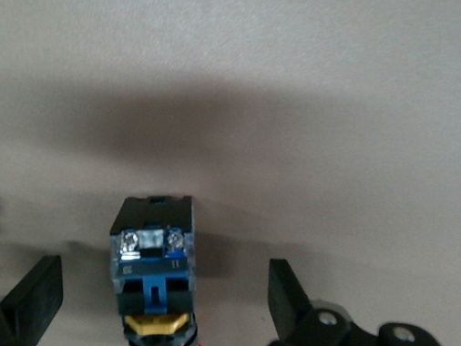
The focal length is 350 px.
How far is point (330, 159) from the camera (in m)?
0.150
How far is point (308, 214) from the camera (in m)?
0.156
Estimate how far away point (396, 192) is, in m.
0.153
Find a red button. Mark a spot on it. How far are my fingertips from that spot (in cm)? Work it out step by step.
Where the fingertips would meet: at (168, 267), depth ≈ 16.4 cm
Red button: at (154, 258), depth ≈ 12.6 cm
Ahead = object depth − fingertip depth = 12.6 − 16.4 = -3.8 cm
Right of the fingertips ≈ -0.3 cm
Down from the fingertips ≈ -1.7 cm
Total distance = √(ahead² + right² + down²) = √((-3.8)² + (-0.3)² + (-1.7)²) = 4.2 cm
